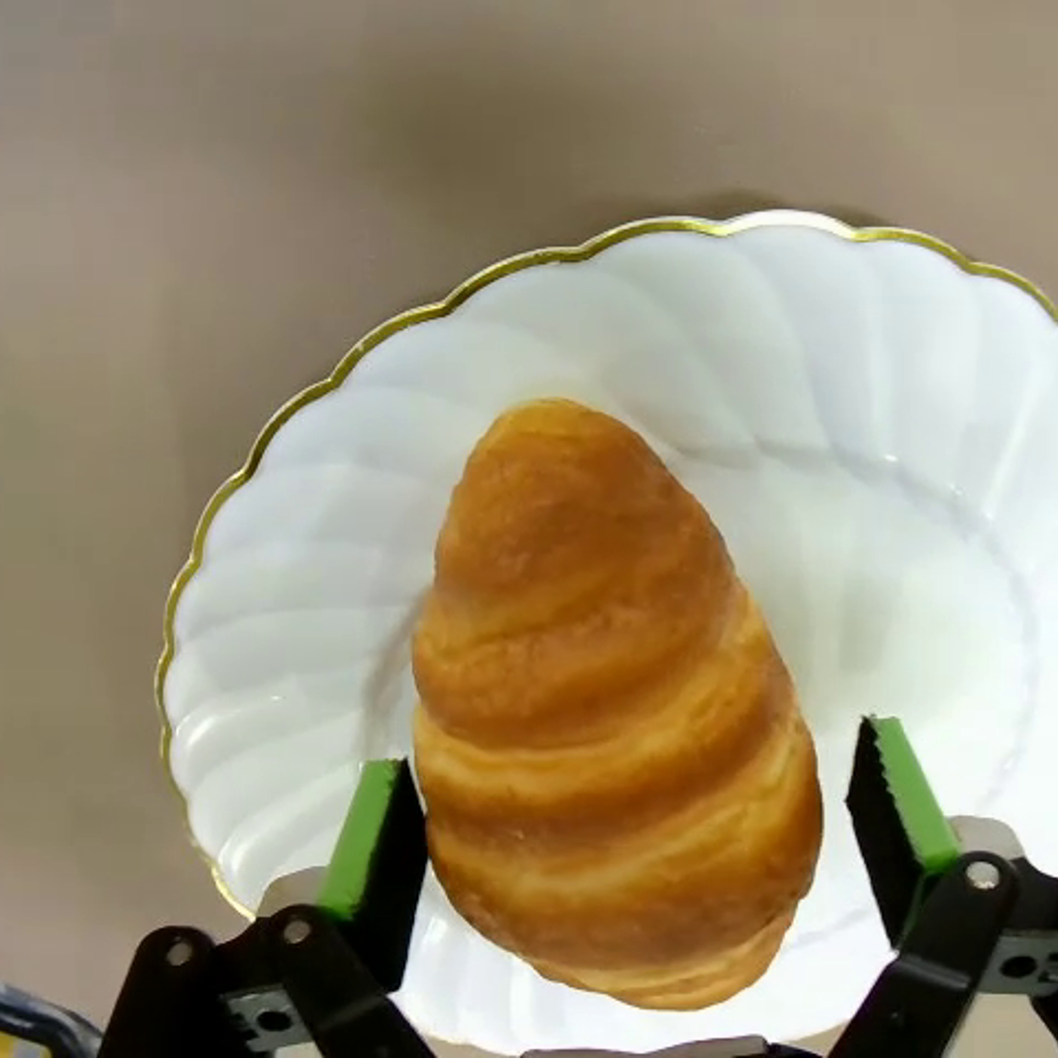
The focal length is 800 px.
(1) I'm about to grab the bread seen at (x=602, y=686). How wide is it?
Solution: 2.2 in
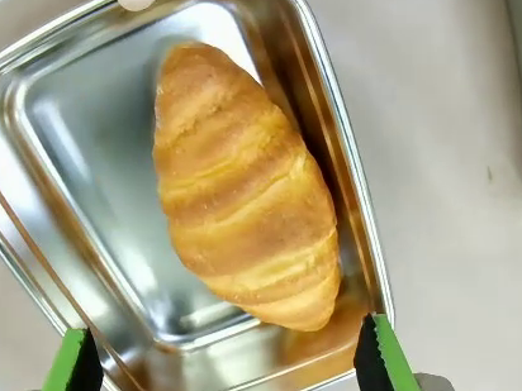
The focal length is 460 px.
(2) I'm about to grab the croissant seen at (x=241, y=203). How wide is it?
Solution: 2.4 in
